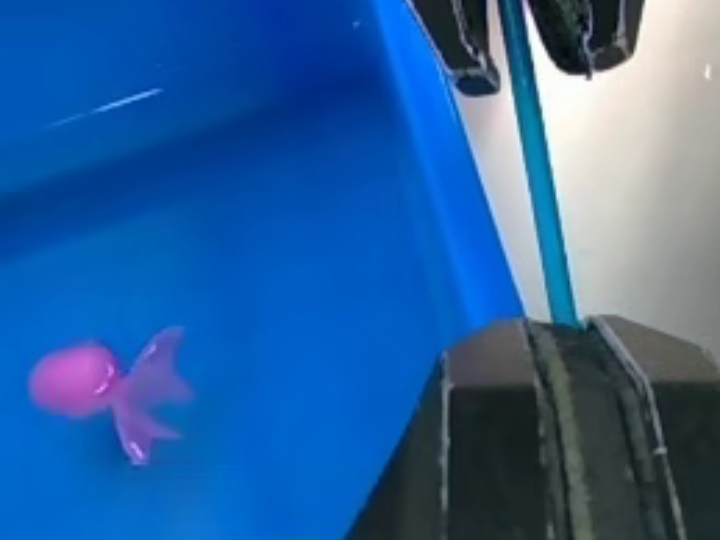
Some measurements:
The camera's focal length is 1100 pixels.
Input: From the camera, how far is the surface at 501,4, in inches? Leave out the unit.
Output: 4.1
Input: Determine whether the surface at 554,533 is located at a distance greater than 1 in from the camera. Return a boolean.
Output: true
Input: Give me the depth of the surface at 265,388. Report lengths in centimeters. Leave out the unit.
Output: 25.7
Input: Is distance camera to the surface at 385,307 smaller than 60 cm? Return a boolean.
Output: true
